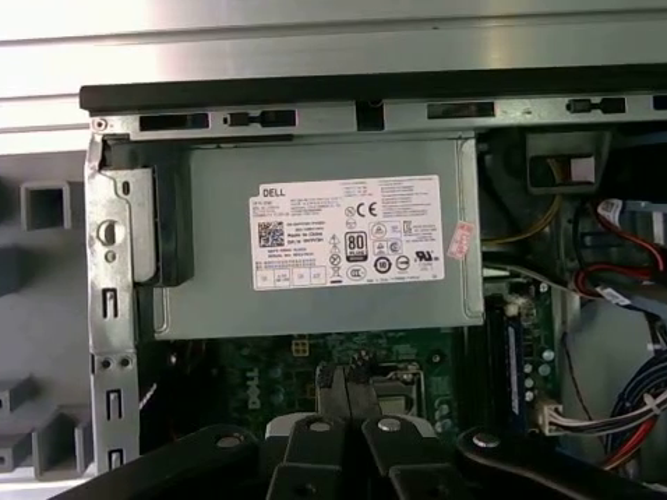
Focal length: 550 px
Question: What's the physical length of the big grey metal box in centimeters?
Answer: 11.4 cm

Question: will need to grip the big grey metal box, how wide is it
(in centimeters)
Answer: 7.6 cm

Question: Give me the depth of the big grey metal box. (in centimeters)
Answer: 22.1 cm

